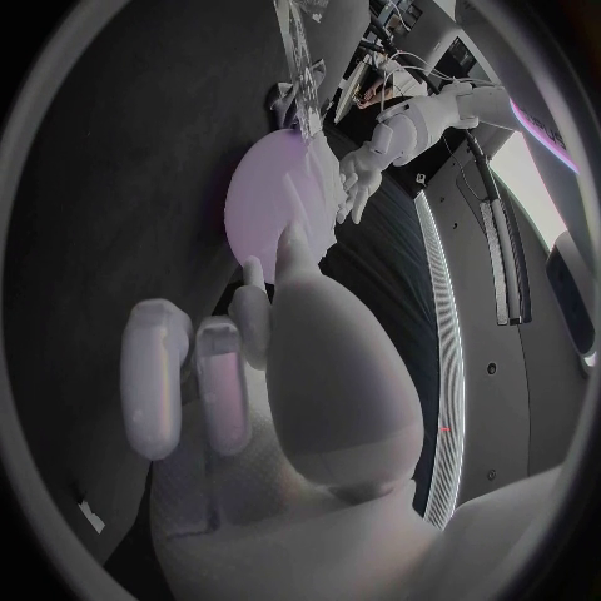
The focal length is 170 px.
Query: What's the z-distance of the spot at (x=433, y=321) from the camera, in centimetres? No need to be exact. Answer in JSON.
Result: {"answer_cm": 114}
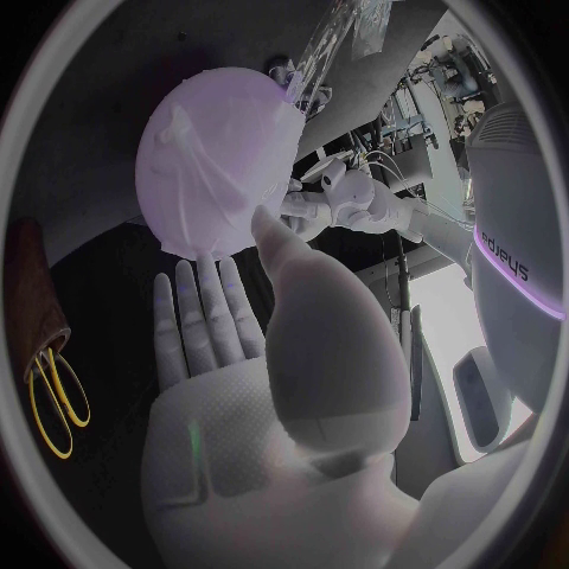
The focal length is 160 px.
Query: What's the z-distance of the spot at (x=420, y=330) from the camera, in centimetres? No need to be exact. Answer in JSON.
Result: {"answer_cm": 43}
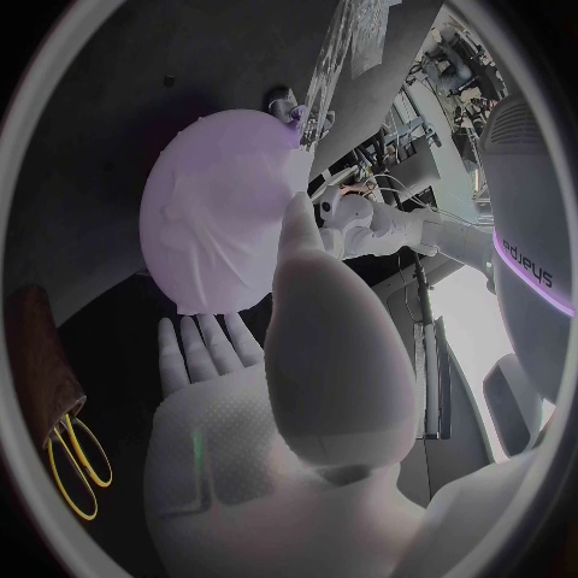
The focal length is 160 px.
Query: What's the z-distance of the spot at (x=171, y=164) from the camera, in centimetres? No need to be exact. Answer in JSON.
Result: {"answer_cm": 8}
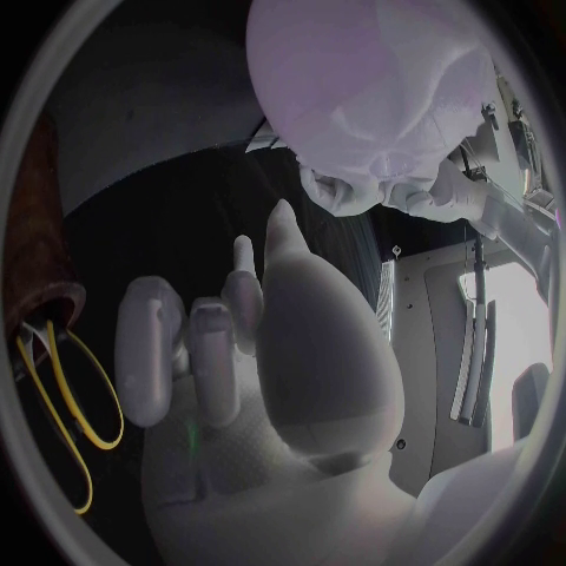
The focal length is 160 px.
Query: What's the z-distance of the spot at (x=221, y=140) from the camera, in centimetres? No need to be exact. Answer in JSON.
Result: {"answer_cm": 19}
